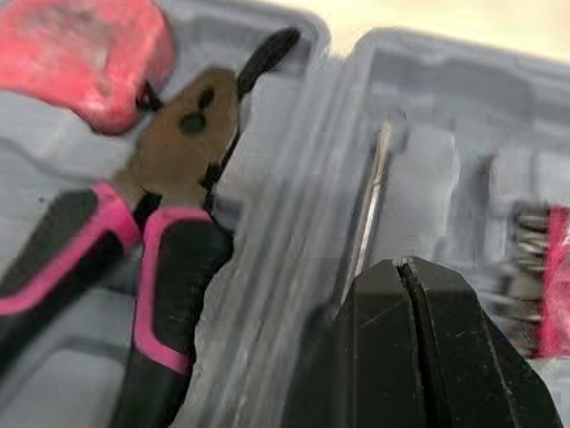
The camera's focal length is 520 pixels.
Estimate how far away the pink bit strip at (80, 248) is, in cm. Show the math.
Actual size ≈ 3.7 cm
Endpoints: (16, 314), (126, 203)
Apparent size = √((126 − 16)² + (314 − 203)²) = 156 px
Depth = focal length × actual size ÷ apparent size = 520 × 3.7 ÷ 156 = 12.3 cm
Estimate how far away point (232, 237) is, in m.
0.140
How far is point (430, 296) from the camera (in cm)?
7.6
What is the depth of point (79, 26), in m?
0.168
